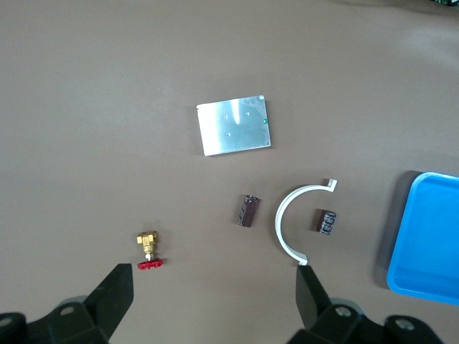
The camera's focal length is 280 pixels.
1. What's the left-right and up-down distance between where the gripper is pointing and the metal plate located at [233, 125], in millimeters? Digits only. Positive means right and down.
+13, -124
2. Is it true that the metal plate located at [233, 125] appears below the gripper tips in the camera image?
no
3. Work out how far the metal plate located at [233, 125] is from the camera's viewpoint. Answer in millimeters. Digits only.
535
